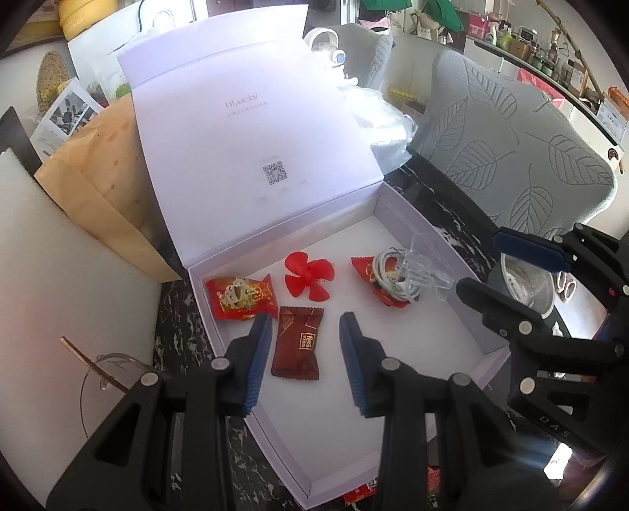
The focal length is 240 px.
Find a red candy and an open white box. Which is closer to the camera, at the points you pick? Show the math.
Red candy: at (241, 297), depth: about 21.1 cm
Open white box: at (401, 220), depth: about 24.9 cm
Depths: 21.1 < 24.9
Closer: red candy
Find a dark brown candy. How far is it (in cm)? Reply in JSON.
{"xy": [297, 343], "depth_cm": 20.2}
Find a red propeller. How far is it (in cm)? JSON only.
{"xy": [309, 275], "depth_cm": 22.3}
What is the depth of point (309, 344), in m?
0.199
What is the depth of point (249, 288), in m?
0.211
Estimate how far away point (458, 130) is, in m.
0.368
